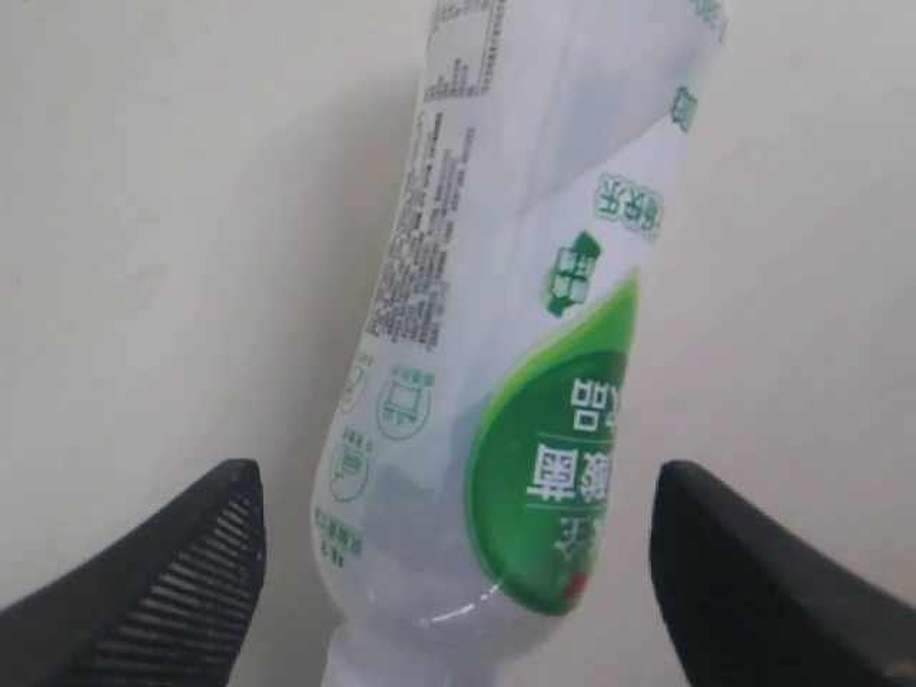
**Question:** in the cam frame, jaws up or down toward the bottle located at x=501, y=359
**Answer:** up

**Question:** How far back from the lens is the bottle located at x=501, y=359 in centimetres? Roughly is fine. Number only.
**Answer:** 13

